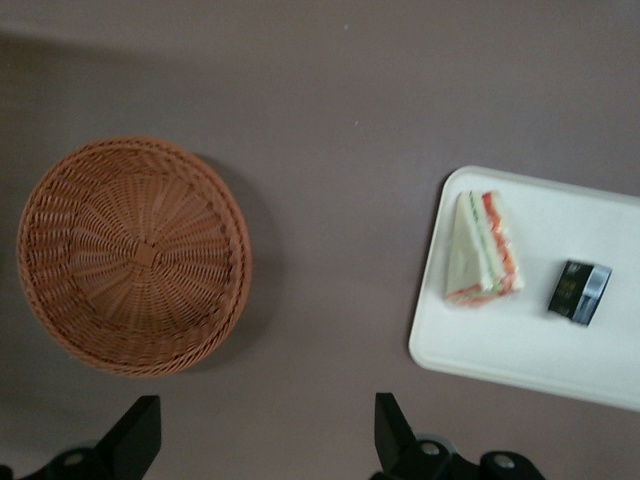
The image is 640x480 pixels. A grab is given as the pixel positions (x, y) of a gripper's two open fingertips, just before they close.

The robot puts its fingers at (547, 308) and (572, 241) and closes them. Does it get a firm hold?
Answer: No

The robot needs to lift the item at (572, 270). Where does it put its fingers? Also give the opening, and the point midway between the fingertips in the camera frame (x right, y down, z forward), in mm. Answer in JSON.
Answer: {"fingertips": [[563, 324], [584, 256]], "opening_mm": 87, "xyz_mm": [308, 56, 473]}

